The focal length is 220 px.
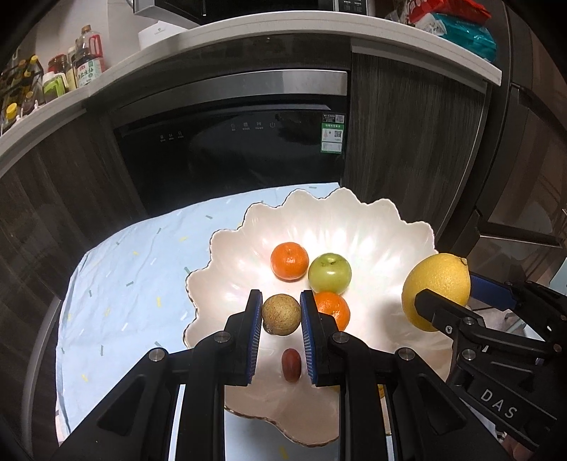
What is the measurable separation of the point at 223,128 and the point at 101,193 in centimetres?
40.3

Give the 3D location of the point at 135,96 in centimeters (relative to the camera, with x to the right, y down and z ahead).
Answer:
(-34.1, -33.7, 33.9)

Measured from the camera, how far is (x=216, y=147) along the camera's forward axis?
440 mm

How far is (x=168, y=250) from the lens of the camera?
0.312 meters

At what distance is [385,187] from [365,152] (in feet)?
0.340

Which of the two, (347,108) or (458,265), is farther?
(347,108)

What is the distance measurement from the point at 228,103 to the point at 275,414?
47.8 centimetres

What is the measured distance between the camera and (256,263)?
0.263 metres

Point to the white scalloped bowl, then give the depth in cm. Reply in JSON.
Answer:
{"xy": [354, 227], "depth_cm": 27.8}

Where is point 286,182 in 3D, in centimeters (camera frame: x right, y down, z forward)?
(1.2, -13.5, 49.0)

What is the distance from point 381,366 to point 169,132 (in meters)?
0.546

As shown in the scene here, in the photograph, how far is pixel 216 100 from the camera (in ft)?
1.170

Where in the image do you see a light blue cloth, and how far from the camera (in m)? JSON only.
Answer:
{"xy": [134, 277], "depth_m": 0.277}

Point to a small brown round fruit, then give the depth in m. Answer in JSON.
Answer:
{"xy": [281, 314], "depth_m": 0.105}

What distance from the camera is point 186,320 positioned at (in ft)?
0.766

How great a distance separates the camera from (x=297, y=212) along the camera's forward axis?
0.284m

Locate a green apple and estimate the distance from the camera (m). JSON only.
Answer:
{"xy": [329, 273], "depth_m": 0.216}

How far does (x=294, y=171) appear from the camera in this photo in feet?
1.524

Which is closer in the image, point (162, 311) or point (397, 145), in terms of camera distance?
point (162, 311)

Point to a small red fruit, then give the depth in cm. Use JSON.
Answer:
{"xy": [291, 364], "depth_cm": 17.8}

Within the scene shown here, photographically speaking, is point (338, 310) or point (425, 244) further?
point (425, 244)

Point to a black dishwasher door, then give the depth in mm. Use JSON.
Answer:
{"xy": [241, 141], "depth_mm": 424}

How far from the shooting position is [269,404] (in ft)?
0.448
